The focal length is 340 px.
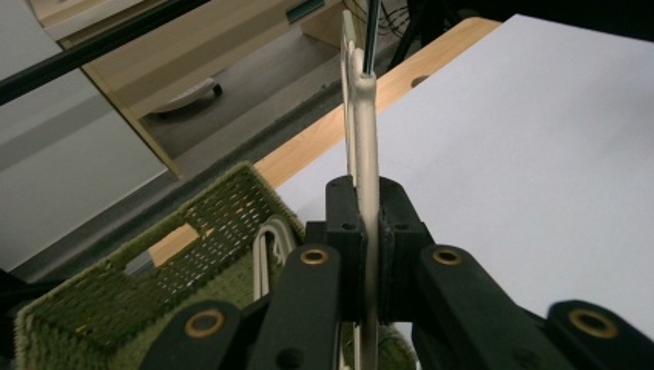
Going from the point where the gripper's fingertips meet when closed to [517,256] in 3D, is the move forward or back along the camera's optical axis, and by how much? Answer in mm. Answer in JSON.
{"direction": "forward", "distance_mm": 248}

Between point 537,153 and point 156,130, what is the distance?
1.852 metres

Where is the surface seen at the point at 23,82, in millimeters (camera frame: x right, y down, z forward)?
(-737, -249, 807)

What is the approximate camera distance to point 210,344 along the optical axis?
5.2 centimetres

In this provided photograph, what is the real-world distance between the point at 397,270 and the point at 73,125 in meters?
1.433

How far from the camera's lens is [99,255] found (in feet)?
4.330

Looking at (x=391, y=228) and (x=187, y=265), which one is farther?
(x=187, y=265)

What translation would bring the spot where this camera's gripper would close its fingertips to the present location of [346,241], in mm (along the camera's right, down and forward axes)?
(-5, 6, -35)

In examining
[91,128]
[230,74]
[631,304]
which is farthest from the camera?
[230,74]

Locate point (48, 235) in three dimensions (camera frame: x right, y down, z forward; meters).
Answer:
(-1.083, 0.195, 1.289)

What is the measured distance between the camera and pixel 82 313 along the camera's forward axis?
34.4 centimetres

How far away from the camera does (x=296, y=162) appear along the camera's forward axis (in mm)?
557

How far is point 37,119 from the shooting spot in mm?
1093

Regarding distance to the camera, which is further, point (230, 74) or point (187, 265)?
point (230, 74)

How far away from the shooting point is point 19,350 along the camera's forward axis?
28.6 cm

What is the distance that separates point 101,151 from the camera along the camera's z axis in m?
1.263

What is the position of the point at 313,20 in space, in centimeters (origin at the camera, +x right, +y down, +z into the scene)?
(-8.0, -97.0, 196.8)

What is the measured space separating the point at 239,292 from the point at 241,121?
1418 millimetres

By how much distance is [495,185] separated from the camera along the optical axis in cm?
42.4

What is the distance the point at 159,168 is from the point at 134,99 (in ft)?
1.018

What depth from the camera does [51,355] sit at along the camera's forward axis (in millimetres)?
308

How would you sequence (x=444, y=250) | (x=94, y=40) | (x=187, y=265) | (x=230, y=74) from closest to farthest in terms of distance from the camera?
(x=444, y=250), (x=187, y=265), (x=94, y=40), (x=230, y=74)

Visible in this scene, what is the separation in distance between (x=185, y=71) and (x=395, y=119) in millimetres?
1113

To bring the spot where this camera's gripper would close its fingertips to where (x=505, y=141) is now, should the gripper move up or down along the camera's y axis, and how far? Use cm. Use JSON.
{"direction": "up", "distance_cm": 6.9}

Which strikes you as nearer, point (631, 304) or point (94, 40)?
point (631, 304)

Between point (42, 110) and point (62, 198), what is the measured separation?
346mm

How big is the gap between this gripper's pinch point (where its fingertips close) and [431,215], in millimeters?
328
